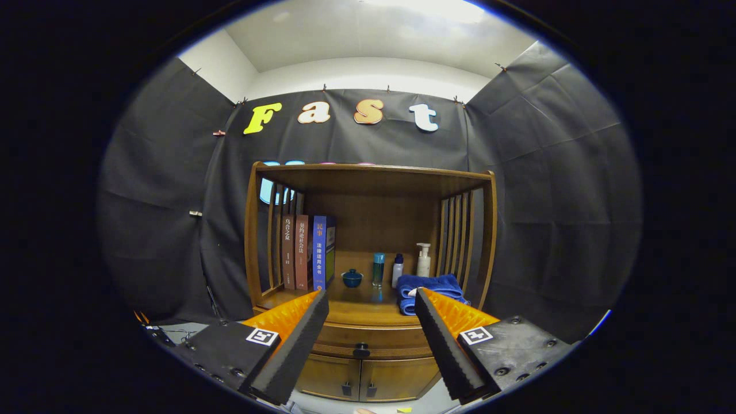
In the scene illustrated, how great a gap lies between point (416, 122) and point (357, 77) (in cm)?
74.9

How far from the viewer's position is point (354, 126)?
113.1 cm

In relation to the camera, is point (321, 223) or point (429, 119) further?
point (429, 119)

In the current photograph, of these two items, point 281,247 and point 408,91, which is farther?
point 408,91

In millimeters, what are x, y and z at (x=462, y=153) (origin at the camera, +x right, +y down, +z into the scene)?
(597, -470, 1100)

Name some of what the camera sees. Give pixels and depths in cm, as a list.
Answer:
- small blue lidded pot (352, 278): 59.1 cm
- folded blue towel (430, 283): 48.5 cm
- small dark knob (361, 348): 32.2 cm
- countertop (362, 307): 44.8 cm
- white bottle (397, 270): 60.4 cm
- pump bottle (424, 260): 59.6 cm

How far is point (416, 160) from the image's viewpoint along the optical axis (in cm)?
110.2

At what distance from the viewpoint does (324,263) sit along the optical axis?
1.668 ft

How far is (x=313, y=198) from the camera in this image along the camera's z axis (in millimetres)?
693

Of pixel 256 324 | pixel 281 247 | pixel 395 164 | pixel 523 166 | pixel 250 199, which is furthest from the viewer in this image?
pixel 395 164

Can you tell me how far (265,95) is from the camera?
1.148 m

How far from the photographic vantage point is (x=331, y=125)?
1128 mm

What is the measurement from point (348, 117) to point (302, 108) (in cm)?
38.8

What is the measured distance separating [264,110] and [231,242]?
47.16 inches

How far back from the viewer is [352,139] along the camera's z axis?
3.674ft

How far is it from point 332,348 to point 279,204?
1.519 ft

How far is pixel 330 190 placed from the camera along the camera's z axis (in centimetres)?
60.8

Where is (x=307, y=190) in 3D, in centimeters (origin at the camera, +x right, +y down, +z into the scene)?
(-22.5, -9.7, 61.7)
